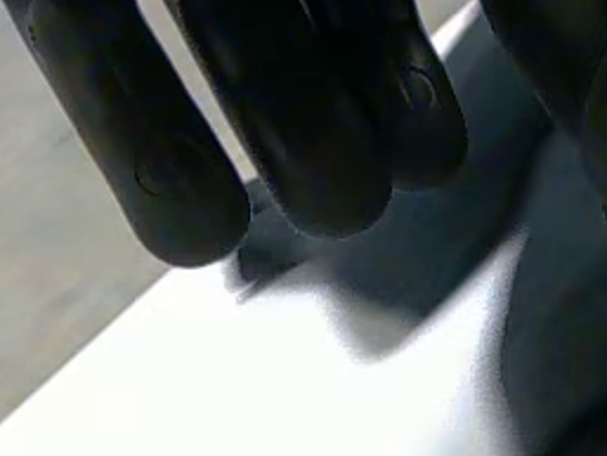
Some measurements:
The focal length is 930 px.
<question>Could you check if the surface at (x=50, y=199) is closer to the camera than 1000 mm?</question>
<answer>Yep.</answer>
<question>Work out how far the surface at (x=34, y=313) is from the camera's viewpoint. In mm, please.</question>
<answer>582 mm.</answer>
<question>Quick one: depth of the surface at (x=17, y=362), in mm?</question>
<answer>582 mm.</answer>
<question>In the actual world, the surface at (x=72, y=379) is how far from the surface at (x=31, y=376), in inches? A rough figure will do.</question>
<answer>2 in.</answer>
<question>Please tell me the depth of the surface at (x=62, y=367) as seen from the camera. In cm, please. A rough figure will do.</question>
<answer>59 cm.</answer>
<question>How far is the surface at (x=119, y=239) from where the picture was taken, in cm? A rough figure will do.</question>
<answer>59 cm.</answer>
